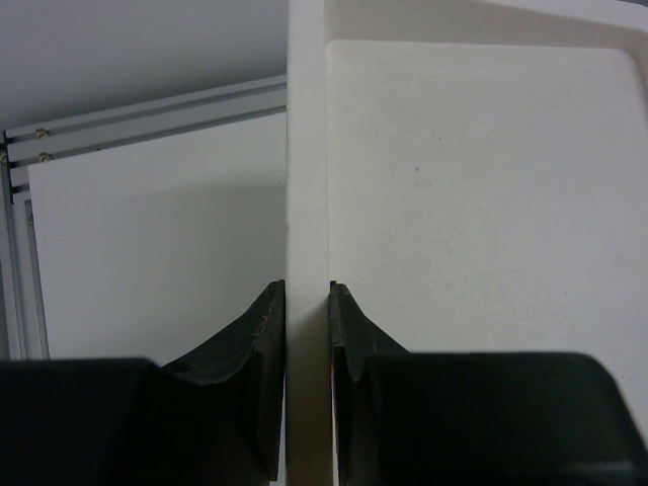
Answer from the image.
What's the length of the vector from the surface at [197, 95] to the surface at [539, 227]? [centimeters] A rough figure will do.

Just about 40 cm.

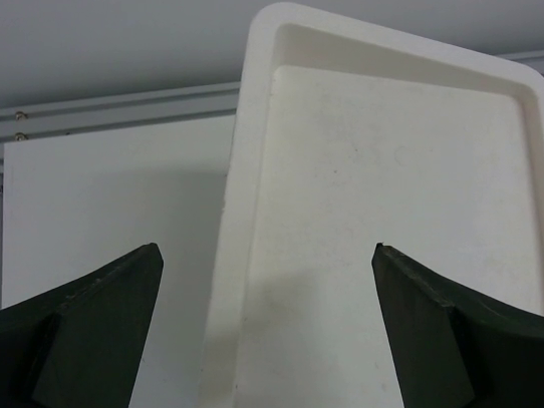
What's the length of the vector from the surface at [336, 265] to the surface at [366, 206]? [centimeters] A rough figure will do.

Just about 4 cm.

